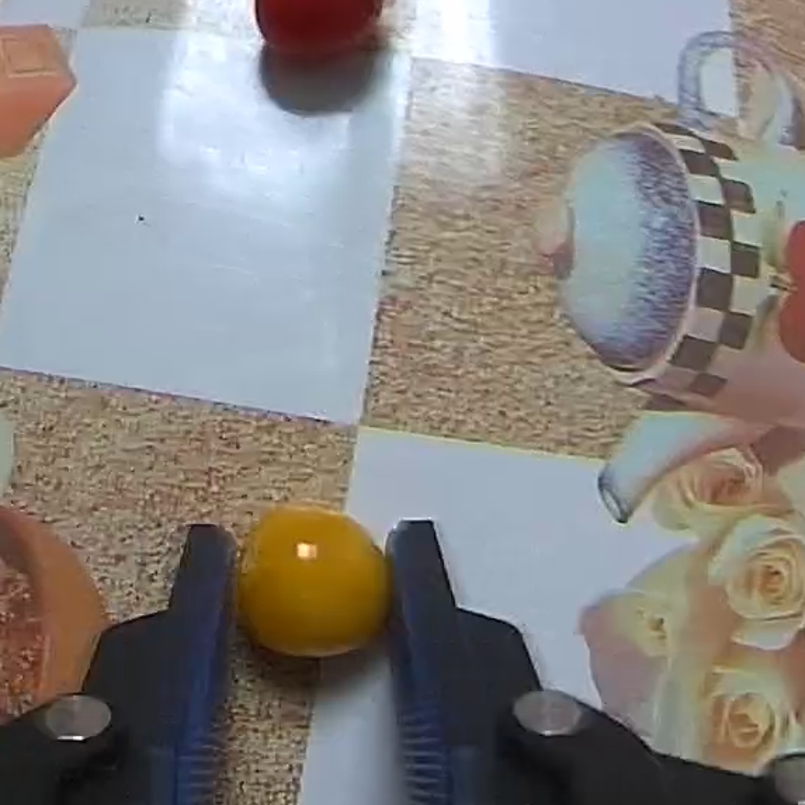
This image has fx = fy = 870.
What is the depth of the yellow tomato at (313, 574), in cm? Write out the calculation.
True size: about 2.1 cm
Endpoints: (313, 507), (313, 656)
Apparent size = 656 - 507 = 149 px
Distance from the camera = focal length * true size / apparent size = 870 * 2.1 / 149 = 12.3 cm
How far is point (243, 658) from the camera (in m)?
0.127
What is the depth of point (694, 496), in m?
0.129
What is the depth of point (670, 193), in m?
0.141
